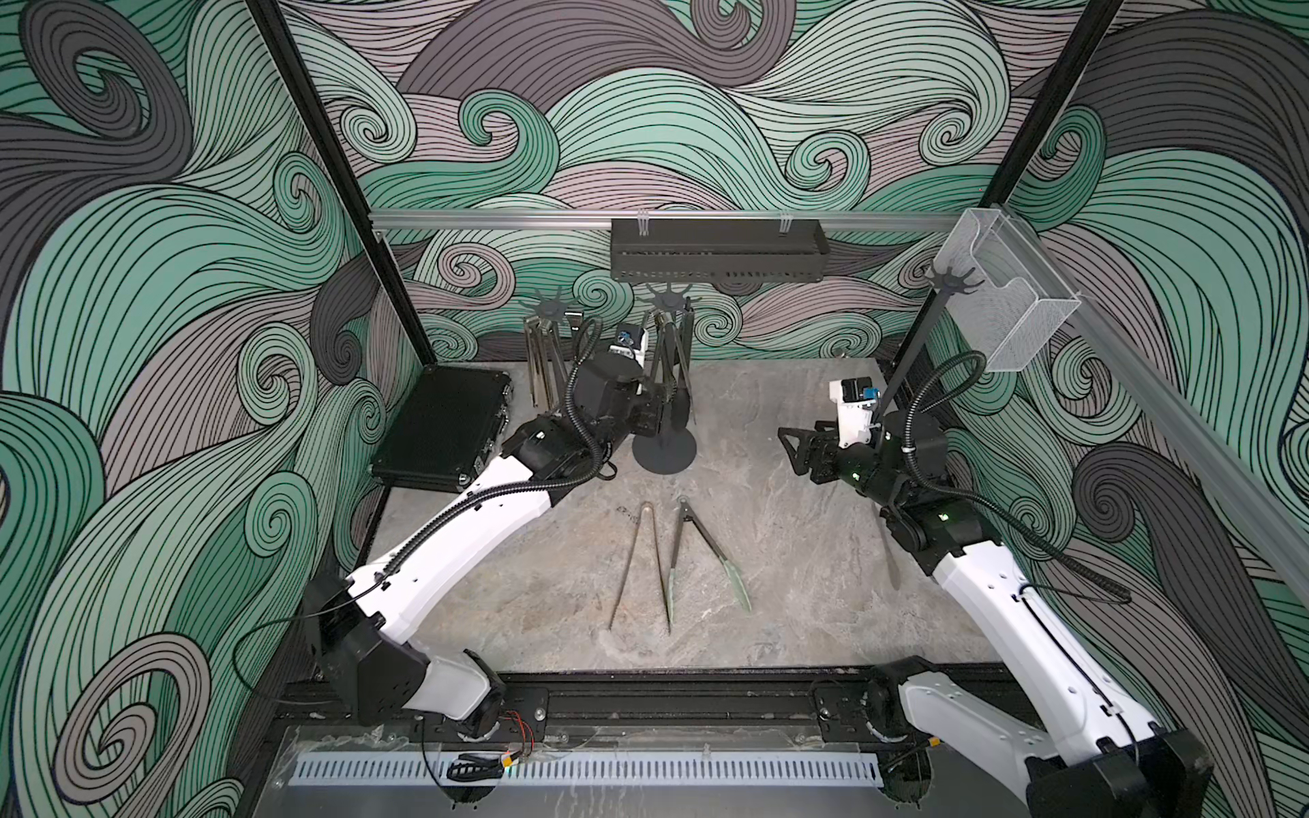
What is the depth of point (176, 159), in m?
0.599
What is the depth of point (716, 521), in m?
0.964
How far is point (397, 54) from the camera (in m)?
0.773
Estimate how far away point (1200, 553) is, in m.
0.608
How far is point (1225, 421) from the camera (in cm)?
57.8
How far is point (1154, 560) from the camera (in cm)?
66.4
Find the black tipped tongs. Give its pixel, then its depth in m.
(682, 399), 0.865 m
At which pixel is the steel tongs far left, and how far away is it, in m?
(538, 328), 0.733 m
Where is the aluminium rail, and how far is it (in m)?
(382, 222), 0.965 m
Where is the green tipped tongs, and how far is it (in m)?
(684, 511), 0.960 m
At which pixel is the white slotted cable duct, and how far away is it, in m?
(521, 772), 0.707 m
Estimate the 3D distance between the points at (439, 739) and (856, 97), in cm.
121.0
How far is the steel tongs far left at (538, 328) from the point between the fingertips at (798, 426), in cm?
41.9
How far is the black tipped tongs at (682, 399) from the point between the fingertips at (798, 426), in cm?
20.4
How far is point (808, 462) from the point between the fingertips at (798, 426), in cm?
9.3
